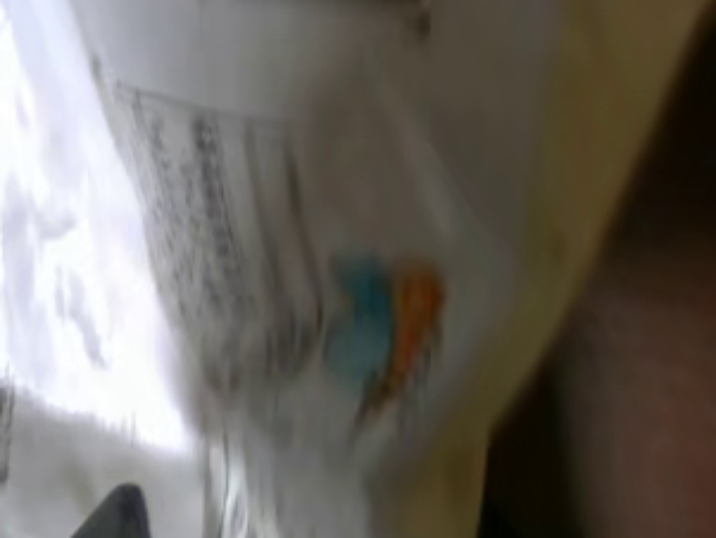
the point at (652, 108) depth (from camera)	10.6 centimeters.
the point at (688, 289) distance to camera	11.6 centimeters.
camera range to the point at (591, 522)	13.6 centimeters.
